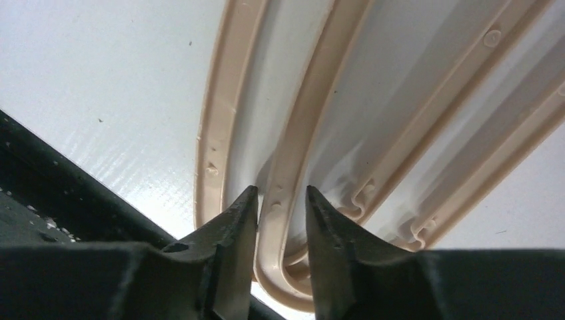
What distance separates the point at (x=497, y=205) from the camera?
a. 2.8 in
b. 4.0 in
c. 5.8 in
c. 5.8 in
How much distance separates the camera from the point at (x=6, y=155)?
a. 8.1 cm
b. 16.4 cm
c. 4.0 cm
b. 16.4 cm
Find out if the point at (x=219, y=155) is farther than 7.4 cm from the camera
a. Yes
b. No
a. Yes
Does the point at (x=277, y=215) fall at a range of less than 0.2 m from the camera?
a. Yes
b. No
a. Yes
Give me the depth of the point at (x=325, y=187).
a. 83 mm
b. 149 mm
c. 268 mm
b. 149 mm
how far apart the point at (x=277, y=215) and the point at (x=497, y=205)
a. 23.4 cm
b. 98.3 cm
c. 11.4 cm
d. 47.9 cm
c. 11.4 cm
